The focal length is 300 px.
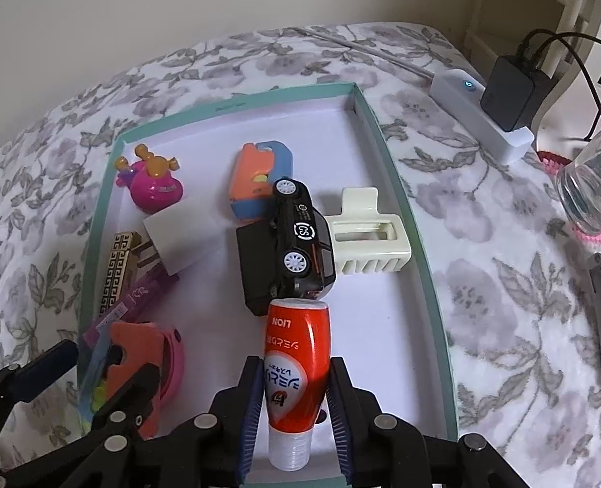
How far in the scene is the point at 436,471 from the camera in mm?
56

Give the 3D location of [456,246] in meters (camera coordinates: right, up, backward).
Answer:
(0.114, 0.001, -0.198)

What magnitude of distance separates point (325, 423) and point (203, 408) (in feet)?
0.25

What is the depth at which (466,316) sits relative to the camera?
17.5 cm

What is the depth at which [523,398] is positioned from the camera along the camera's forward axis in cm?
14.5

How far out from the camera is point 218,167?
243 mm

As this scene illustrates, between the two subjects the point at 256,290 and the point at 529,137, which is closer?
the point at 256,290

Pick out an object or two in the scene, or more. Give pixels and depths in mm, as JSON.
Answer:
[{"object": "red tube", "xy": [299, 357], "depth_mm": 101}, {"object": "power strip", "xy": [477, 113], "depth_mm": 230}, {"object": "black car", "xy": [301, 240], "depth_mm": 136}]

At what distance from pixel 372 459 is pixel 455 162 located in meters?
0.24

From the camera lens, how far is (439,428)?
0.453 ft

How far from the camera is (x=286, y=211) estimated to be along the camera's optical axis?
0.15 meters

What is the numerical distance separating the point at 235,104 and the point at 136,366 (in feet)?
0.74

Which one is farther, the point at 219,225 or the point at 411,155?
the point at 411,155

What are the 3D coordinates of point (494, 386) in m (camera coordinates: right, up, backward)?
(0.130, -0.089, -0.152)

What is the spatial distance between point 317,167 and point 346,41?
236 mm

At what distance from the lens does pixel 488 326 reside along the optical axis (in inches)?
6.72

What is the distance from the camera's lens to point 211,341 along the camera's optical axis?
178 mm

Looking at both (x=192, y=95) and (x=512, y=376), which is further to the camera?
(x=192, y=95)
